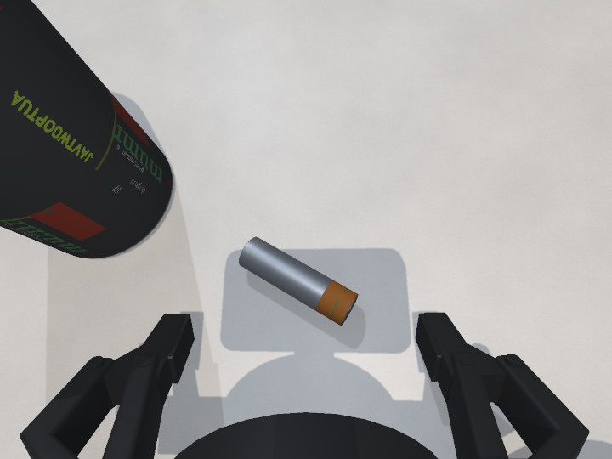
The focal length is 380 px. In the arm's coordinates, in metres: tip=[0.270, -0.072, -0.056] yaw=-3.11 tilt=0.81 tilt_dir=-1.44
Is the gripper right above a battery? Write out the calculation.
Battery: at (298, 280)
Going straight down, the gripper lands at: (307, 328)
Error right in the image ≈ -0.002 m
Error up in the image ≈ 0.017 m
Image right, in the arm's axes = (cos(yaw), sin(yaw)) = (cos(-3.11), sin(-3.11)) = (-1.000, -0.032)
Image up, in the arm's axes = (-sin(yaw), cos(yaw)) = (0.032, -1.000)
Move = error right × image right + error up × image up = -0.002 × (-1.000, -0.032) + 0.017 × (0.032, -1.000) = (0.003, -0.017) m
Target = tip + move = (0.270, -0.072) + (0.003, -0.017) = (0.273, -0.089) m
Length of the move = √(0.003² + (-0.017)²) = 0.017 m
Lined up (within 0.02 m)? 0.017 < 0.02, so yes
